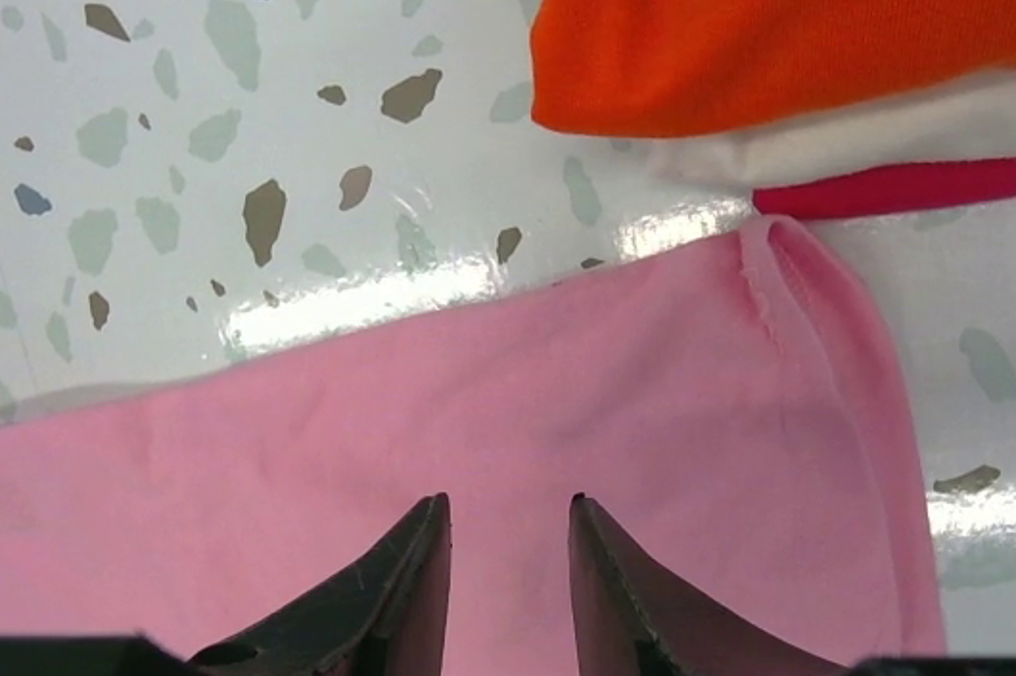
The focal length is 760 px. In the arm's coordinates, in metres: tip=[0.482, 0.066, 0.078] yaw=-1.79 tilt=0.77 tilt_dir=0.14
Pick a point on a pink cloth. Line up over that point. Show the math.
Pink cloth: at (710, 385)
Going straight down, the gripper lands at: (582, 455)
Error right in the picture ≈ 0.034 m
Error up in the picture ≈ 0.020 m
Picture right, in the arm's axes = (cos(yaw), sin(yaw)) = (cos(-1.79), sin(-1.79)) = (-0.217, -0.976)
Picture up, in the arm's axes = (-sin(yaw), cos(yaw)) = (0.976, -0.217)
Move = error right × picture right + error up × picture up = 0.034 × (-0.217, -0.976) + 0.020 × (0.976, -0.217) = (0.012, -0.038) m
New position = tip + move = (0.482, 0.066) + (0.012, -0.038) = (0.494, 0.028) m
Length of the move = √(0.012² + (-0.038)²) = 0.040 m
Lined up before moving (within 0.02 m)? 0.040 ≥ 0.02, so no
